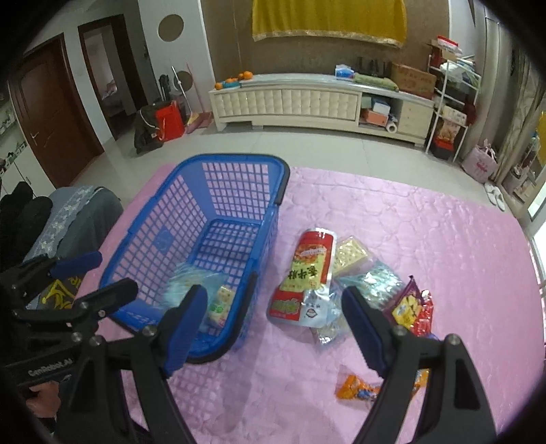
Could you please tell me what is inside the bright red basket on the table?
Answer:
The basket is actually blue, and it has some pale wrapped items inside.
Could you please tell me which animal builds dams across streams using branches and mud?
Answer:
That would be the beaver.
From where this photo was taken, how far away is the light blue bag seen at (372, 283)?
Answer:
Its depth is about 0.251 m.
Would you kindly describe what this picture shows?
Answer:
It shows a room seen from above a pinkish table, with a blue plastic basket and several colourful packages between black gripper parts, and a cabinet and shelves in the background.
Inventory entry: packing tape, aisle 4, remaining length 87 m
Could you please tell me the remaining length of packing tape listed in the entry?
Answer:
It is 87 m.
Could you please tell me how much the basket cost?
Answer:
I'm sorry, but the photo doesn't show what the basket cost.
